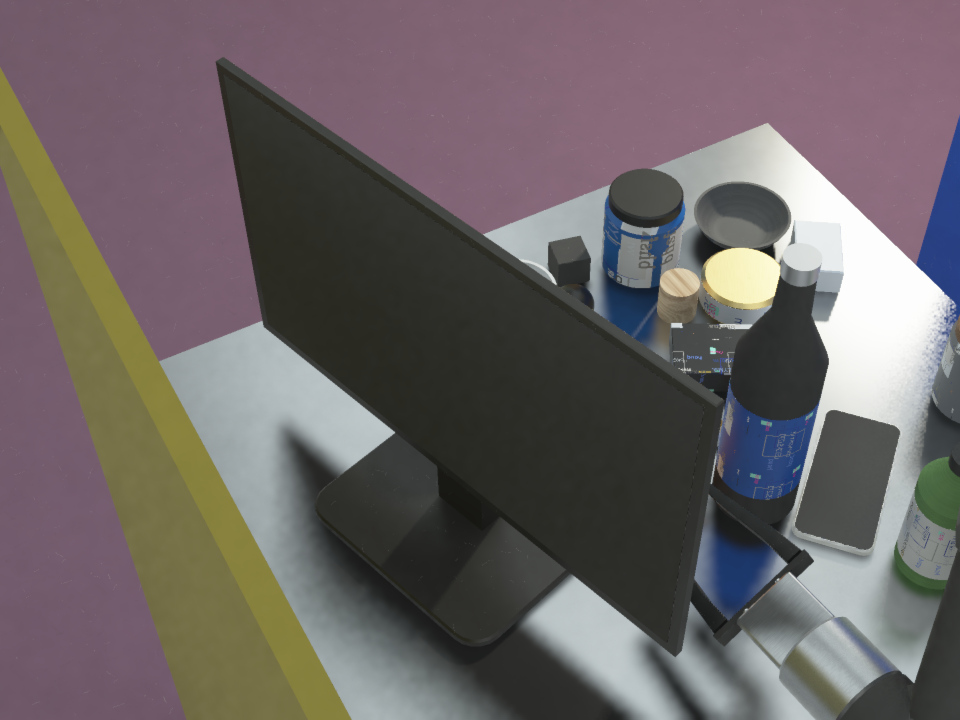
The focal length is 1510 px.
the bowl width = 0.1 metres.
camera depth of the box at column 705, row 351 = 1.4 metres.
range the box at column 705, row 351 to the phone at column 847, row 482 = 0.2 metres.
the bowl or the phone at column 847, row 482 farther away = The bowl.
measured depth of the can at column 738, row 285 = 1.5 metres.
